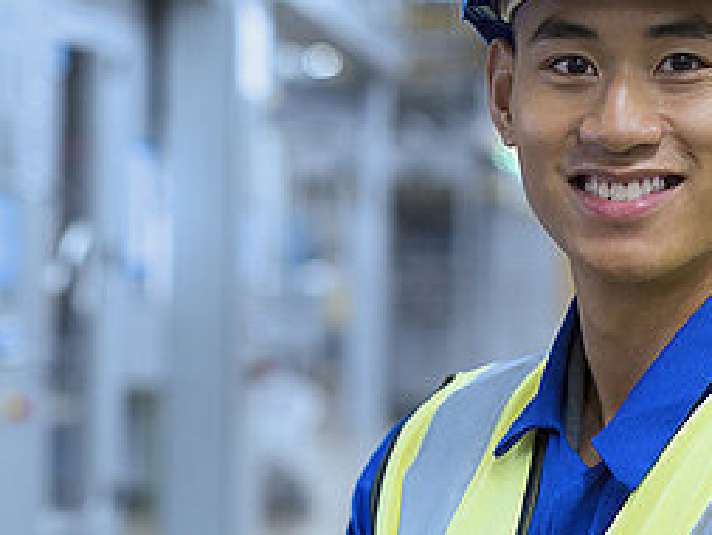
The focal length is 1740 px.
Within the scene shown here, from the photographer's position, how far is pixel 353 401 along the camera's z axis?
12524mm

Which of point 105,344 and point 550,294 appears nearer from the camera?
point 105,344

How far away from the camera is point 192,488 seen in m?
5.59

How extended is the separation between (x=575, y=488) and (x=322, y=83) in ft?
38.7

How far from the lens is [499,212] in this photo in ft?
54.7

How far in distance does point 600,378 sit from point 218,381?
4.20m

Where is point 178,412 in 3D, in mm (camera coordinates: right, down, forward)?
(-572, 468, 5599)

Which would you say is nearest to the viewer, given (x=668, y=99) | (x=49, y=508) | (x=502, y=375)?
(x=668, y=99)

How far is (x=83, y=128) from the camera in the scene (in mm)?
5007

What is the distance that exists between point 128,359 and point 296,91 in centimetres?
832

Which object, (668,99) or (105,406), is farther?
(105,406)

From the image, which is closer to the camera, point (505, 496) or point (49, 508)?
point (505, 496)

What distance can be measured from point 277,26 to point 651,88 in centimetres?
583

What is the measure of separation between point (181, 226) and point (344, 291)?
1041 cm

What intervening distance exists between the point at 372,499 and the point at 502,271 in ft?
50.0

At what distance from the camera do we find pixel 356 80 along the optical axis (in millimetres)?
12719

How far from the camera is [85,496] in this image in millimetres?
4893

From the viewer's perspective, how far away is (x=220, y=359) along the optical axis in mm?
5582

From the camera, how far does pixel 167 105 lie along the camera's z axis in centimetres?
561

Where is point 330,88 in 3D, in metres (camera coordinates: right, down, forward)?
(-0.19, -1.37, 13.29)

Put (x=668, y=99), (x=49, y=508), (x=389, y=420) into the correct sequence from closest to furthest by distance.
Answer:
1. (x=668, y=99)
2. (x=49, y=508)
3. (x=389, y=420)

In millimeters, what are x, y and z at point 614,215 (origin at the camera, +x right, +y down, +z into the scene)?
(196, -40, 1328)

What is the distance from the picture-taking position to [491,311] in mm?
15866
